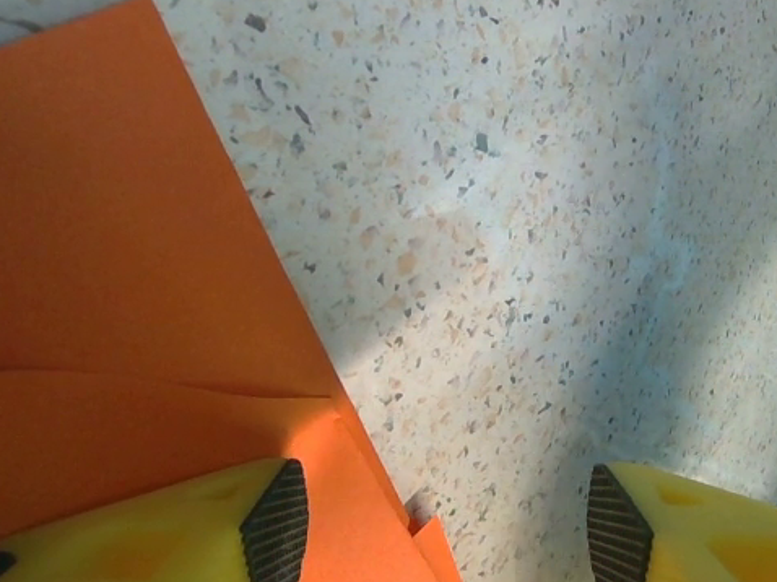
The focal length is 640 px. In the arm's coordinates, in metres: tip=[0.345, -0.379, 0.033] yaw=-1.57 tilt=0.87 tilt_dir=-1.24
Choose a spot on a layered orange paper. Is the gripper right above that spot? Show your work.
Layered orange paper: at (80, 275)
Where the gripper would land: (362, 445)
Error right in the image ≈ -0.039 m
Error up in the image ≈ 0.036 m
Image right, in the arm's axes = (cos(yaw), sin(yaw)) = (cos(-1.57), sin(-1.57)) = (0.001, -1.000)
Image up, in the arm's axes = (-sin(yaw), cos(yaw)) = (1.000, 0.001)
Move = error right × image right + error up × image up = -0.039 × (0.001, -1.000) + 0.036 × (1.000, 0.001) = (0.036, 0.039) m
Goal = tip + move = (0.345, -0.379) + (0.036, 0.039) = (0.381, -0.340) m
Distance to move = √(0.036² + 0.039²) = 0.053 m
Lined up (within 0.02 m)? 0.053 ≥ 0.02, so no
